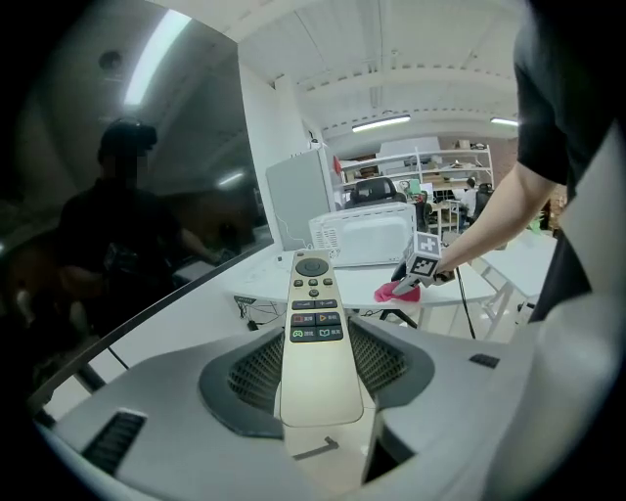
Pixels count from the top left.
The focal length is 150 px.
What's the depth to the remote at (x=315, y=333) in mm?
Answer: 100 mm, roughly.
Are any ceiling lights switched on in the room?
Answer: Yes, there are bright lights on along the ceiling.
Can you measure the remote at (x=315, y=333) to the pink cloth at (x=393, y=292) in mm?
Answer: Close to 376 mm.
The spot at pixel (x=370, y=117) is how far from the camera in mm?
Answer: Its depth is about 2547 mm.
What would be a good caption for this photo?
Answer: A gripper camera's view of a remote control beside a large dark screen in a bright workspace.
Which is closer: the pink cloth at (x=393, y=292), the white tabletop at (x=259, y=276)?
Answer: The pink cloth is closer to the camera.
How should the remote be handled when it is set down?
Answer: Hold it gently by its sides and lay it down flat so that no buttons get pressed.
